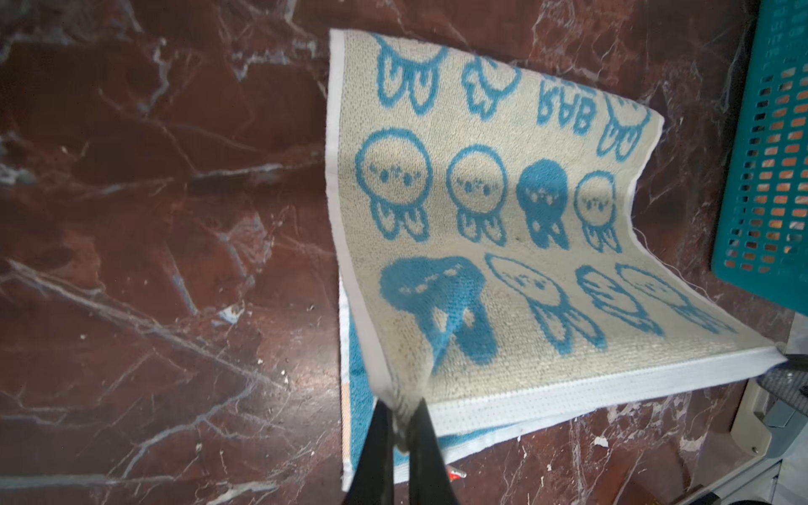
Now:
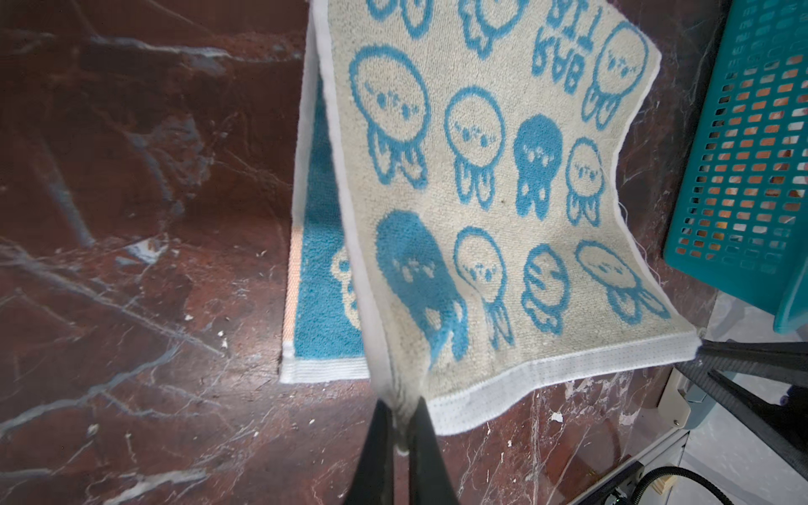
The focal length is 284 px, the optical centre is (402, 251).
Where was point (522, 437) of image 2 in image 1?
[563, 461]
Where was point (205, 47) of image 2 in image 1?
[265, 164]
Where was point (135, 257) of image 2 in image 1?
[223, 320]
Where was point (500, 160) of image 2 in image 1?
[504, 205]
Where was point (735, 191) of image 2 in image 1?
[785, 199]
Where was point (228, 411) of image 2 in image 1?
[290, 434]
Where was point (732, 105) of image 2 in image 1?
[772, 108]
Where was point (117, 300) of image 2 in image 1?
[212, 351]
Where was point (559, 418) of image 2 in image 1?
[604, 442]
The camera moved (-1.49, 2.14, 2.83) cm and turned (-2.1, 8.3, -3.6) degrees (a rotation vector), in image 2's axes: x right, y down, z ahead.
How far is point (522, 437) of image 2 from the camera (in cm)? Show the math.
Match in image 1: (563, 461)
Lens distortion: small, but non-square pixels can throw off triangulation
Estimated depth ≈ 29.2 cm
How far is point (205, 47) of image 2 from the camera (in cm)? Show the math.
Match in image 1: (265, 164)
Lens distortion: small, but non-square pixels can throw off triangulation
Estimated depth ≈ 11.5 cm
